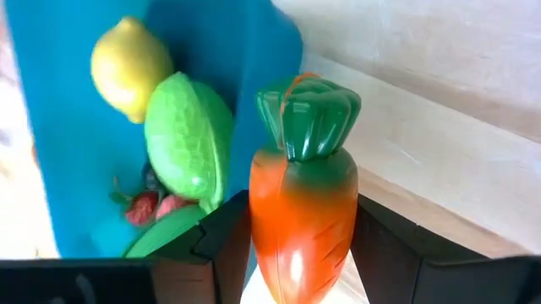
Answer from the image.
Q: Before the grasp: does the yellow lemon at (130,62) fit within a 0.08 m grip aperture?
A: yes
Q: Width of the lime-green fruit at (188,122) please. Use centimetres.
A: approx. 4.5 cm
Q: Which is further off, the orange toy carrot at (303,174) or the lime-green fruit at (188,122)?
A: the lime-green fruit
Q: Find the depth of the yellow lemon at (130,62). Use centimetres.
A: approx. 14.3 cm
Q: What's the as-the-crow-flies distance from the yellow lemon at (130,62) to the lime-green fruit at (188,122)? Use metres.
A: approx. 0.047 m
